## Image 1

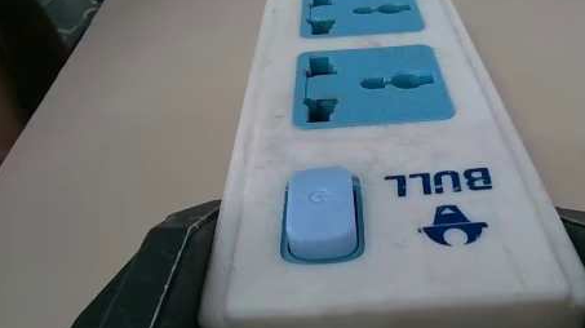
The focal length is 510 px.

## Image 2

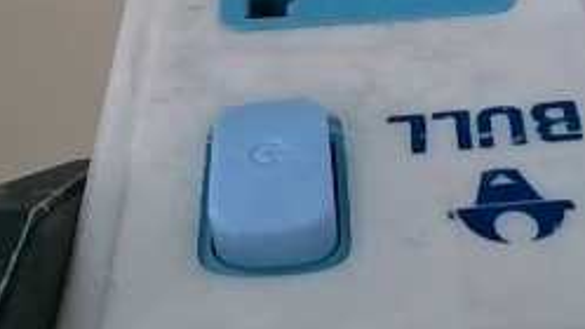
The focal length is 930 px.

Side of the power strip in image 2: right.
